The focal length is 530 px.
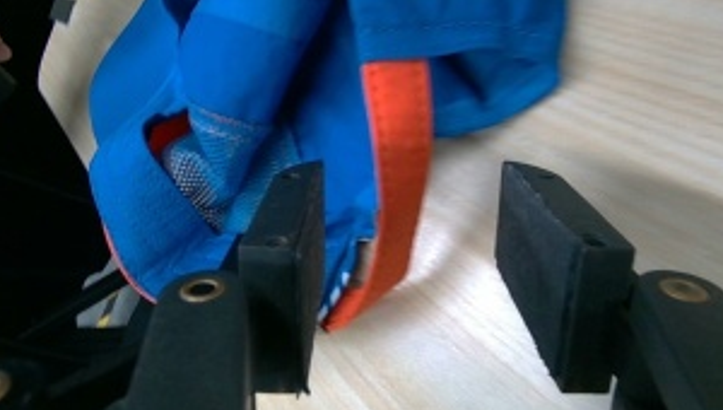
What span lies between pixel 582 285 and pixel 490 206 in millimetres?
63

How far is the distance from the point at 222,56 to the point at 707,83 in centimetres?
12.7

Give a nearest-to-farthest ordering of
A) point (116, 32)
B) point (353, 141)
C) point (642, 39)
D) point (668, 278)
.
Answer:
point (668, 278) < point (642, 39) < point (353, 141) < point (116, 32)

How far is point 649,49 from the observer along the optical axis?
11.1 cm

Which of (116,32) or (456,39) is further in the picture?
(116,32)

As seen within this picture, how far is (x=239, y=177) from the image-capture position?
0.174 m

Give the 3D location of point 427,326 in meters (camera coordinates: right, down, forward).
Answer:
(0.018, 0.032, 0.140)

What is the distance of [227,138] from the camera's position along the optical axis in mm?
164

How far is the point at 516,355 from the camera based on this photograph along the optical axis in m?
0.123

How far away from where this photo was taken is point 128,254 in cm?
18.4

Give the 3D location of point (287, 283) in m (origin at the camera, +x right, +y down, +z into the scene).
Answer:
(-0.010, 0.011, 0.073)

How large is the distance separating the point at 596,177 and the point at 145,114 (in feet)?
0.506

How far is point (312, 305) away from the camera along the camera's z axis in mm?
83

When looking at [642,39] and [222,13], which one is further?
[222,13]

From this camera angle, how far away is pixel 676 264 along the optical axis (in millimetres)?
104

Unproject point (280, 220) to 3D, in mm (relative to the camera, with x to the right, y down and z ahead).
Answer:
(-12, 2, 79)

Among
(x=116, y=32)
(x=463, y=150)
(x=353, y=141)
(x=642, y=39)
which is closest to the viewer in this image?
(x=642, y=39)

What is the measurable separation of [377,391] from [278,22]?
108 mm

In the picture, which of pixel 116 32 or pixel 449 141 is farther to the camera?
pixel 116 32

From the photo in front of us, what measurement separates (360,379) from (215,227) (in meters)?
0.073

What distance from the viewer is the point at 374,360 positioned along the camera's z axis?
151mm

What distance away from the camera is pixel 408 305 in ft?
0.476

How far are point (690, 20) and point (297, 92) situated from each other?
110 mm
